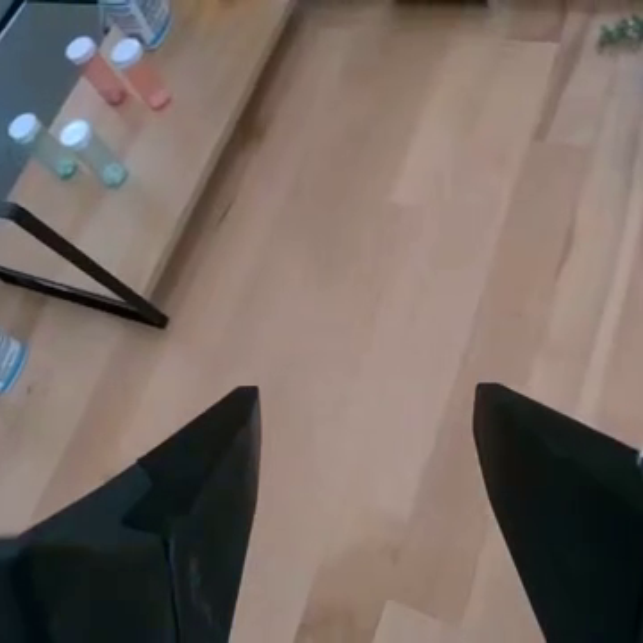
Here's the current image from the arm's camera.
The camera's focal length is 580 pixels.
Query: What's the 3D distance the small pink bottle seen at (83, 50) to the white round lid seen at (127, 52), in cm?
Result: 5 cm
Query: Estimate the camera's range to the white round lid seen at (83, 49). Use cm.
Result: 51 cm
